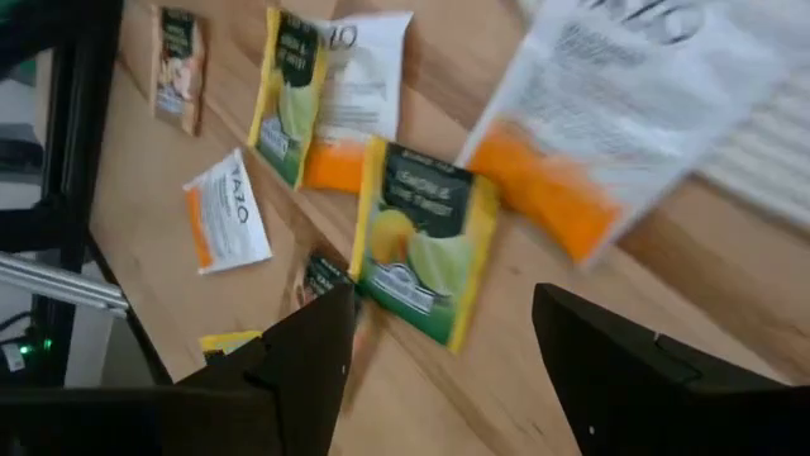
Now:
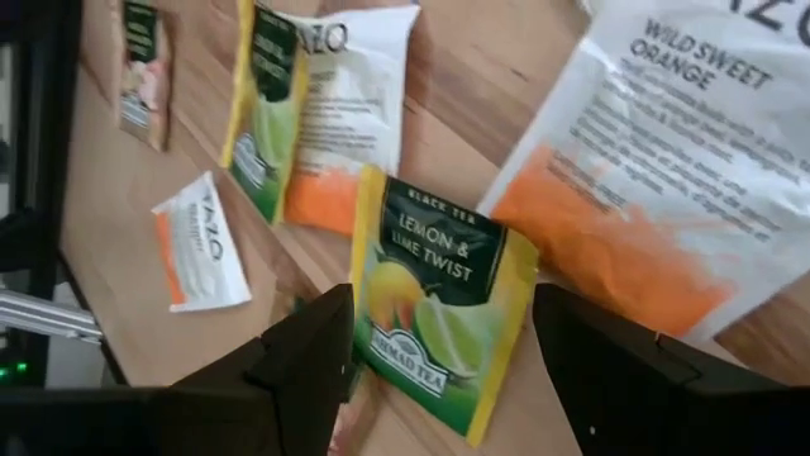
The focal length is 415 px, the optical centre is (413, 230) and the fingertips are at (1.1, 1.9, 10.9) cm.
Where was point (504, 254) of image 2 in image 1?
[474, 195]
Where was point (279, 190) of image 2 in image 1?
[300, 160]
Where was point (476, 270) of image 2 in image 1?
[455, 208]
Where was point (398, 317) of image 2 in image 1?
[395, 252]
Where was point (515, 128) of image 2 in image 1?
[480, 102]
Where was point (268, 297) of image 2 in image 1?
[288, 252]
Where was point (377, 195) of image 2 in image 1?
[380, 158]
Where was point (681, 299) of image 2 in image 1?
[593, 217]
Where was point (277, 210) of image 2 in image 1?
[298, 176]
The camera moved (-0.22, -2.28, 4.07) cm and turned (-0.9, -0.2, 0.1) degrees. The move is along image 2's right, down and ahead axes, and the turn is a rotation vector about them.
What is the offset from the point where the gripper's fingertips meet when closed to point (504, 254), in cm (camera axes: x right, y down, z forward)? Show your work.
Match in image 1: (474, 195)
Lens distortion: small
Corrected for the turn = (474, 195) rotated by (0.9, 0.2, -0.1) degrees = (476, 188)
Parallax in y = 188 - 254 = -66 px
Pixels from centre = 188 - 230 = -42 px
Depth = (focal length * move down - pixels from centre * move ahead) / parallax = (415 * (-2.28) - (-42) * 4.07) / (-66) = (-946.2 - (-170.94)) / (-66) = -775.26 / (-66) = 11.7 cm
Right of the camera = (x - centre x) * depth / focal length = (504 - 413) * 11.7 / 415 = 2.6 cm
Down from the camera = (y - centre y) * depth / focal length = (254 - 230) * 11.7 / 415 = 0.7 cm
Offset = (right, down, depth) - fingertips = (2.6, 0.7, 11.7) - (1.1, 1.9, 10.9) = (1.5, -1.2, 0.8) cm
Is that point where the fingertips would close? maybe
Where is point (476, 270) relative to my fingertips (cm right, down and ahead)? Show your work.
Match in image 1: (455, 208)
Lens distortion: small
Corrected for the turn = (455, 208) rotated by (0.9, 0.2, -0.1) degrees = (456, 201)
Parallax in y = 201 - 270 = -69 px
Pixels from centre = 201 - 230 = -29 px
Depth = (focal length * move down - pixels from centre * move ahead) / parallax = (415 * (-2.28) - (-29) * 4.07) / (-69) = (-946.2 - (-118.03)) / (-69) = -828.17 / (-69) = 12.0 cm
Right of the camera = (x - centre x) * depth / focal length = (476 - 413) * 12.0 / 415 = 1.8 cm
Down from the camera = (y - centre y) * depth / focal length = (270 - 230) * 12.0 / 415 = 1.2 cm
Offset = (right, down, depth) - fingertips = (1.8, 1.2, 12.0) - (1.1, 1.9, 10.9) = (0.7, -0.7, 1.1) cm
Is that point where the fingertips would close? maybe
